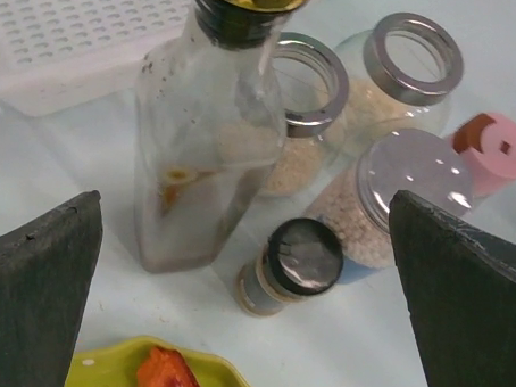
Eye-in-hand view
Query: If the spice jar at (293, 262) tows the oil bottle at (208, 142) behind it, which way is the pair heading in the image, right or left?
Result: Right
Query: If you extend the line from the spice jar at (293, 262) through the oil bottle at (208, 142) beyond the oil bottle at (208, 142), does it keep heading right or left horizontally?
Result: Left
Query: If paint floods the photo upward from the bottom, does the spice jar at (293, 262) stay clear of it longer than the oil bottle at (208, 142)?
Result: No
Query: Were the two exactly the same model, which would appear tinier in this gripper's view, the oil bottle at (208, 142) or the spice jar at (293, 262)?
Result: The spice jar
Query: If pixel size alone were used to judge real size, would that method underestimate or overestimate the oil bottle at (208, 142) relative to the spice jar at (293, 262)?
Result: Overestimate
